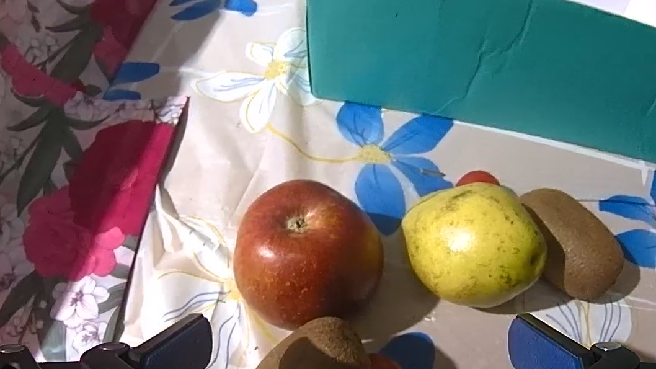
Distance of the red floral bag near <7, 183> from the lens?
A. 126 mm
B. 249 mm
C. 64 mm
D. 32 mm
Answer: B
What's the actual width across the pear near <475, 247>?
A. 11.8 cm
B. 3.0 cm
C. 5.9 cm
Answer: C
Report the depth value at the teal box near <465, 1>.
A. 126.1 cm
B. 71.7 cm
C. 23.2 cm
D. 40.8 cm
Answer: C
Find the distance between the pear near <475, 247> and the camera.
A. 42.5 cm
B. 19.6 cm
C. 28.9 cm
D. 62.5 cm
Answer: B
